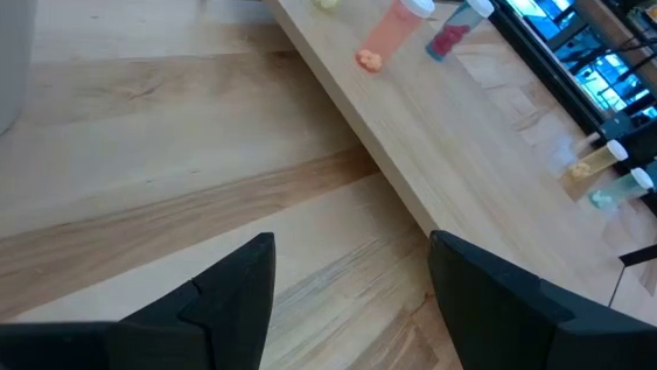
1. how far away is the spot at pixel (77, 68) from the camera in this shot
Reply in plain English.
From the viewpoint of this photo, the spot at pixel (77, 68) is 21.7 cm away.
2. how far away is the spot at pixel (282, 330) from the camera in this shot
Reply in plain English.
From the viewpoint of this photo, the spot at pixel (282, 330) is 20.2 cm away.
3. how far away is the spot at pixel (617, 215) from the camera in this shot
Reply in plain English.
From the viewpoint of this photo, the spot at pixel (617, 215) is 52.5 cm away.
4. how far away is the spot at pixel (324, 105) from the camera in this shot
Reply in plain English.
From the viewpoint of this photo, the spot at pixel (324, 105) is 31.9 cm away.
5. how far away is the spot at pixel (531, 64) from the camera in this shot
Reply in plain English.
From the viewpoint of this photo, the spot at pixel (531, 64) is 65.8 cm away.
